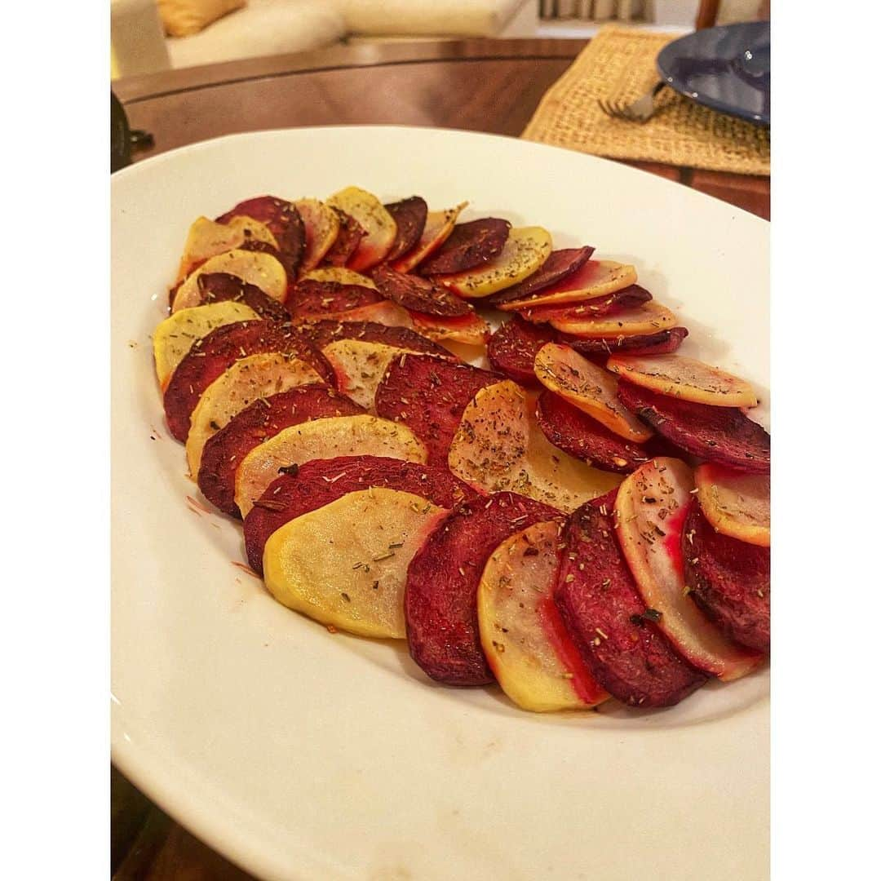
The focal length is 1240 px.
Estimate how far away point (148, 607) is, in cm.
80.1
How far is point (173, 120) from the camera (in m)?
1.365
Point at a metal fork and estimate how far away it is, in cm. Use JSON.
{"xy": [635, 108], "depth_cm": 136.6}
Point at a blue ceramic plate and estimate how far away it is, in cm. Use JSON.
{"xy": [723, 68], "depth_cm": 138.3}
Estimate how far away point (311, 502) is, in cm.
85.9
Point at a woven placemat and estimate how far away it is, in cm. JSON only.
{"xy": [653, 138], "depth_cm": 133.1}
